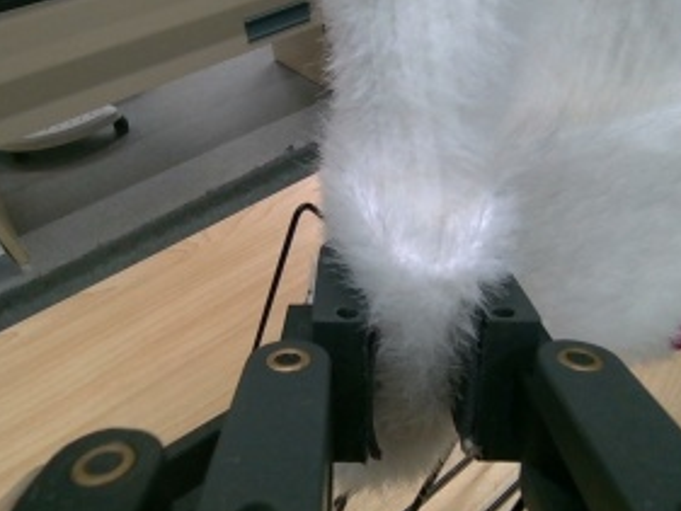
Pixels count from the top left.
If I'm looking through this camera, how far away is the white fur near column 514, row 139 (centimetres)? The depth is 9.1 centimetres.
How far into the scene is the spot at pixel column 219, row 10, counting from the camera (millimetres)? It's 1366 millimetres away.
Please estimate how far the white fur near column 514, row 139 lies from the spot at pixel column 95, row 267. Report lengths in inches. Just about 56.9 inches.
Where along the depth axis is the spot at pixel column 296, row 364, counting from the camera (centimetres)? Roughly 7.2 centimetres from the viewpoint.
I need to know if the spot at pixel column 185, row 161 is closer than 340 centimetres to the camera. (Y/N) Y
